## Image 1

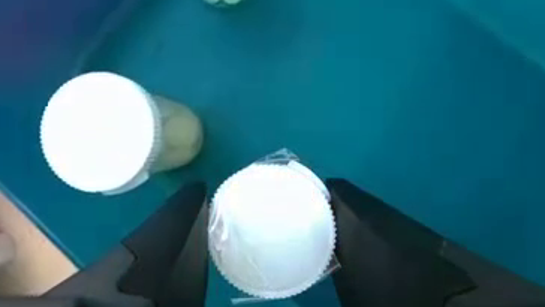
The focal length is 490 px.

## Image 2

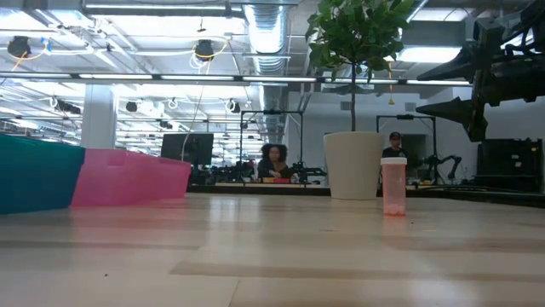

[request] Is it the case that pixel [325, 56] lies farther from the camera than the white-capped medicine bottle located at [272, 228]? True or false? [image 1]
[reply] True
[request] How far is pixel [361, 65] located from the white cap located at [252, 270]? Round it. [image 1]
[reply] Approximately 9 cm
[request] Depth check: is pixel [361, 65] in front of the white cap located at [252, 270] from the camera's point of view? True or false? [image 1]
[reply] False
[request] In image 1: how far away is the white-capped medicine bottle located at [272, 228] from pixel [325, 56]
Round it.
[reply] Approximately 9 cm
